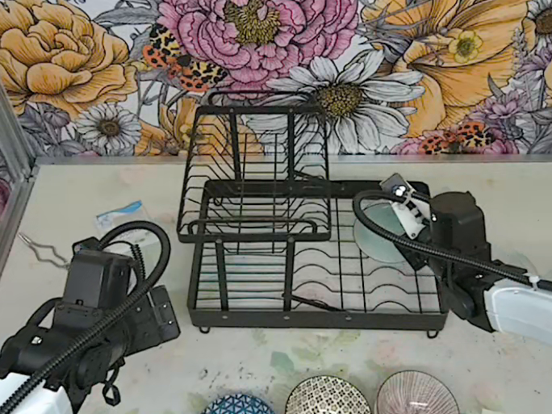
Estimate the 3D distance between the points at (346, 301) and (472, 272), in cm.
29.0
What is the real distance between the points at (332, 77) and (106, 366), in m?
0.715
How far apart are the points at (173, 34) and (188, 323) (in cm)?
49.5
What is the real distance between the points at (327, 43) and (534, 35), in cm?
36.1
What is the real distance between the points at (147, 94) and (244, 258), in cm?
36.6
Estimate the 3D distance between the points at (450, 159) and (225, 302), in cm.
61.7
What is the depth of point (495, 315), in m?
0.688
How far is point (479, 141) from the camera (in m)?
1.257
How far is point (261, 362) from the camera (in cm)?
96.3
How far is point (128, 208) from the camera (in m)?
1.155
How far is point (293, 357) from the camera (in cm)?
96.7
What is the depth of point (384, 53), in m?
1.094
